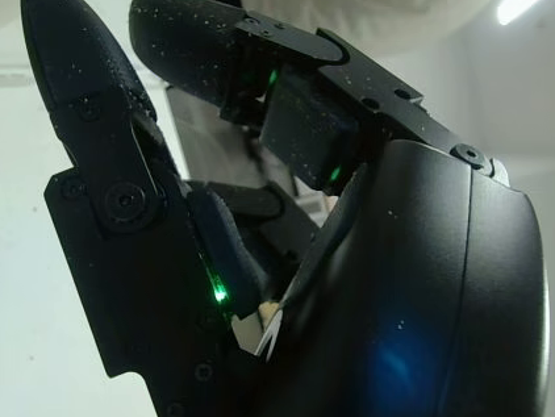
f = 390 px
Q1. depth from camera for the spot at pixel (521, 54)
Give it in centimetres. No need to be exact.
A1. 242 cm

Q2. Estimate depth: the spot at pixel (508, 119). Give it in centimetres. No need to be exact.
A2. 255 cm

Q3. Which one is closer up, the spot at pixel (551, 33) or the spot at pixel (144, 236)?
A3. The spot at pixel (144, 236)

Q4. I want the one farther from the camera, the spot at pixel (158, 284) or the spot at pixel (3, 345).
A4. The spot at pixel (3, 345)

Q5. depth from camera for the spot at pixel (180, 240)
Give it in centimetres. No need to be exact.
A5. 7 cm

Q6. Could you tell me how far apart the spot at pixel (144, 236) and the spot at pixel (551, 33) really are (centimetres)? No need to be exact.
A6. 288 cm

Q7. Length of the straight line joining the spot at pixel (3, 345) and the spot at pixel (521, 54) (centimetres)? No need to be exact.
A7. 289 cm

